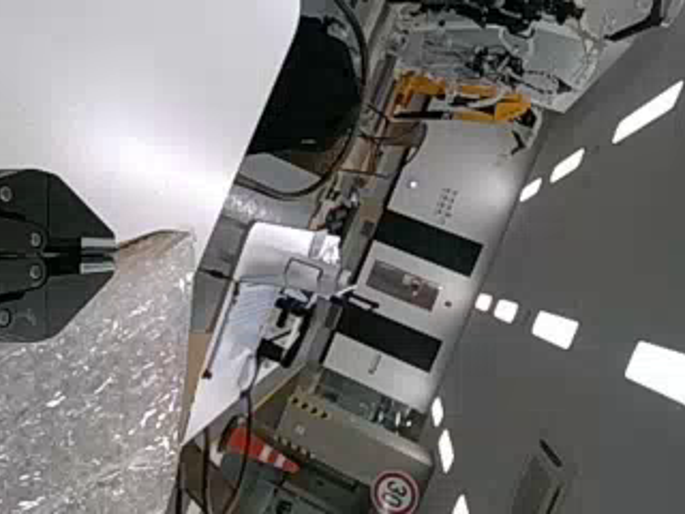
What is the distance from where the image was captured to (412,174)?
9.362m

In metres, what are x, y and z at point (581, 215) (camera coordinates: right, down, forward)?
(2.802, -0.496, 5.736)

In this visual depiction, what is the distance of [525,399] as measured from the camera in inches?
199.94

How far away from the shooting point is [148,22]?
343 mm

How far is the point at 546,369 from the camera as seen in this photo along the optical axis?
482.2 cm

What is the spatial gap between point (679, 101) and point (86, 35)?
17.598 ft

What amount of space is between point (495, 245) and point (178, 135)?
9187mm

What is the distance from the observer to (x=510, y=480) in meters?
4.556

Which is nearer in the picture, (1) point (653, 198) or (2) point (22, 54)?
(2) point (22, 54)

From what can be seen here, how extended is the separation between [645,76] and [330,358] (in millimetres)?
6816

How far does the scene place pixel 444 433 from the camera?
793.8 cm

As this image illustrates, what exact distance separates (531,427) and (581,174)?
3.497 metres

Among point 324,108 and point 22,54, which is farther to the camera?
point 324,108

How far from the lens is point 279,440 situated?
7.988 metres

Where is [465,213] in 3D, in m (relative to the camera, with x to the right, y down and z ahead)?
(2.341, -0.849, 9.194)

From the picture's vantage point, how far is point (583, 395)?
3891 mm

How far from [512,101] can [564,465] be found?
4169 mm

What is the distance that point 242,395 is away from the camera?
1505 mm

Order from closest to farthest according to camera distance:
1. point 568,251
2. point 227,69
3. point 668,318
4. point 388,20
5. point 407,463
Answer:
point 227,69 < point 668,318 < point 388,20 < point 568,251 < point 407,463

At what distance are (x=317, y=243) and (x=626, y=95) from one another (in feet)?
18.986

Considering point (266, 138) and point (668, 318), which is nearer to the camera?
point (266, 138)

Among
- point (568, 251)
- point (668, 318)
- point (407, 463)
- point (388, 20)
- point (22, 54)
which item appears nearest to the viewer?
point (22, 54)

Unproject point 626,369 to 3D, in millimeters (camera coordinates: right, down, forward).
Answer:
(1982, 793, 3436)
